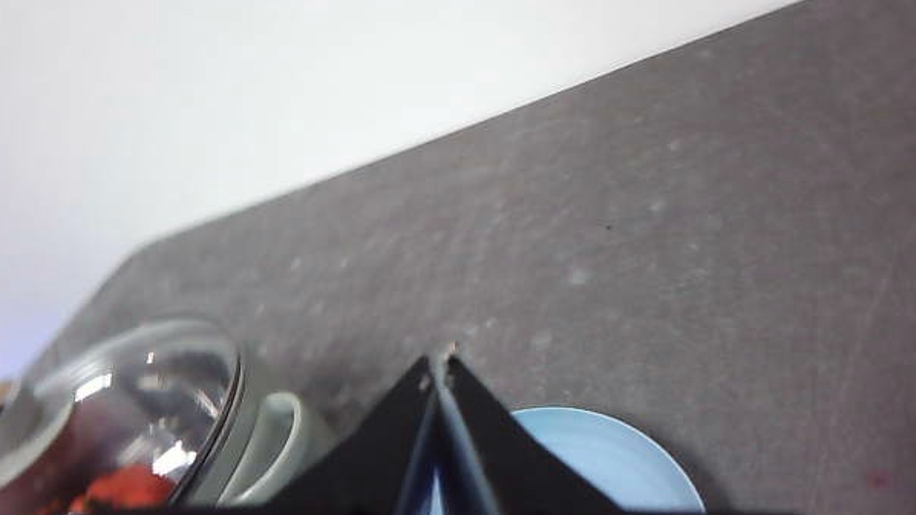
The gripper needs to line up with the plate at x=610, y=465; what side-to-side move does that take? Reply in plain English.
It comes to 9.3 cm right.

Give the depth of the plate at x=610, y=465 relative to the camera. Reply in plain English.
I'd say 37.2 cm.

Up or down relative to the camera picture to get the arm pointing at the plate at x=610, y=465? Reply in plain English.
It's down.

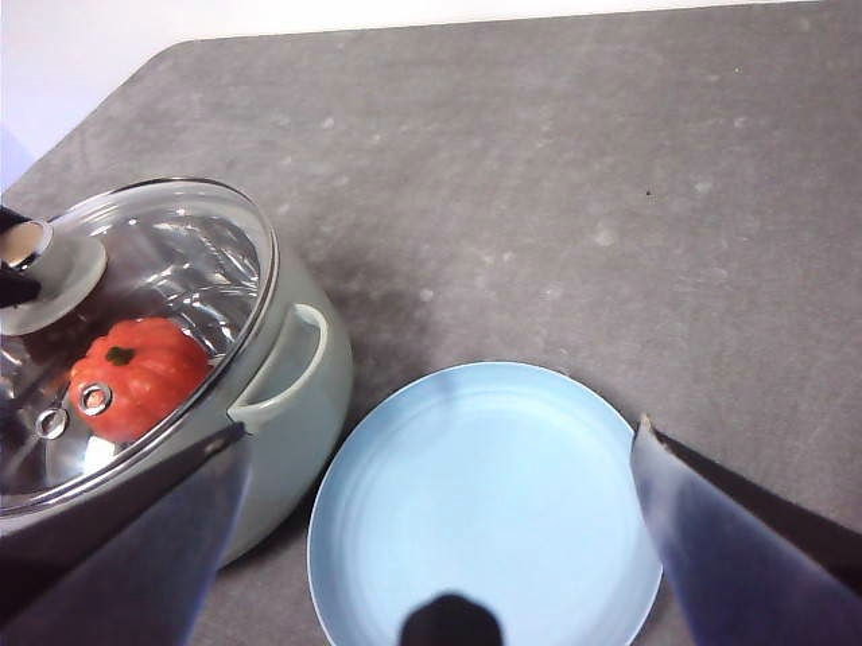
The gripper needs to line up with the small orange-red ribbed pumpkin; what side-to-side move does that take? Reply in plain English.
It comes to 17.7 cm left.

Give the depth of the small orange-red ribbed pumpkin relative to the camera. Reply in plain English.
I'd say 35.8 cm.

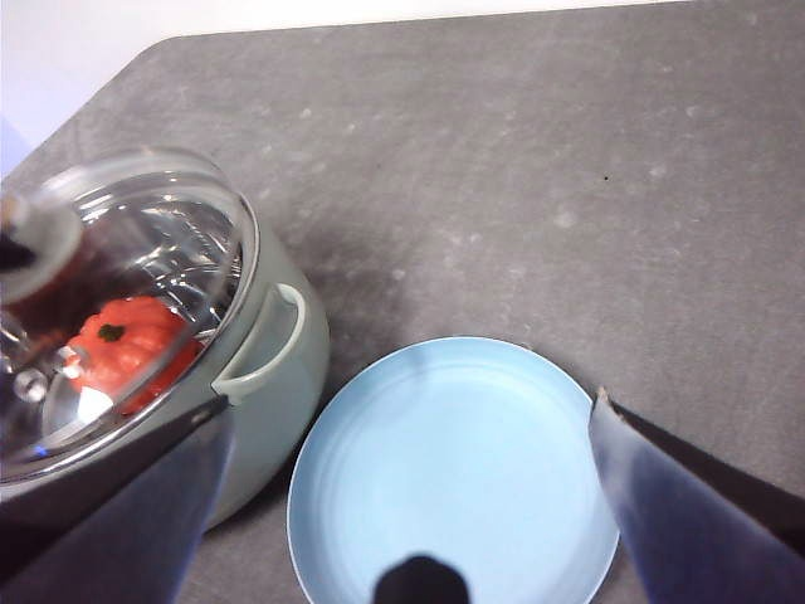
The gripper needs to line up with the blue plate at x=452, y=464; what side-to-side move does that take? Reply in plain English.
It comes to 2.6 cm right.

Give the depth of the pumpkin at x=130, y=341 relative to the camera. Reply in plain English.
I'd say 36.1 cm.

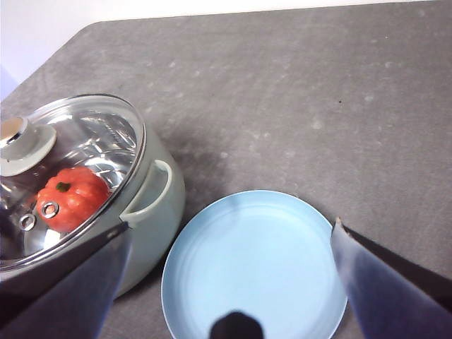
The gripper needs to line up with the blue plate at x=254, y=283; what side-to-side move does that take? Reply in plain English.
It comes to 2.5 cm right.

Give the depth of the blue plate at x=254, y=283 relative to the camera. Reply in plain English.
I'd say 34.8 cm.

